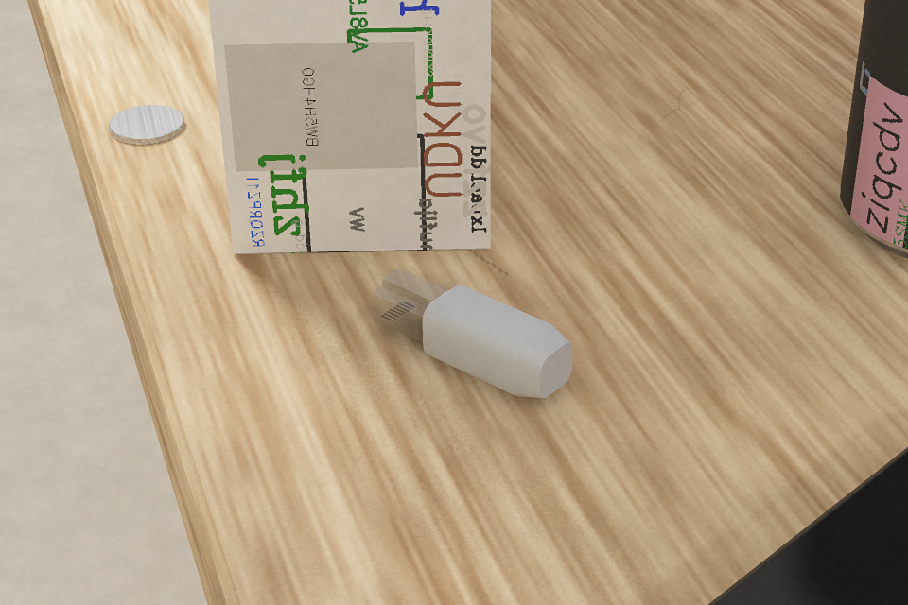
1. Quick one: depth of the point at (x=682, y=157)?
About 16.7 inches.
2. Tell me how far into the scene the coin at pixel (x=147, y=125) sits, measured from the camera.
It's 17.2 inches away.
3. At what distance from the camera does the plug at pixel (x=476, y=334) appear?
Approximately 13.2 inches.
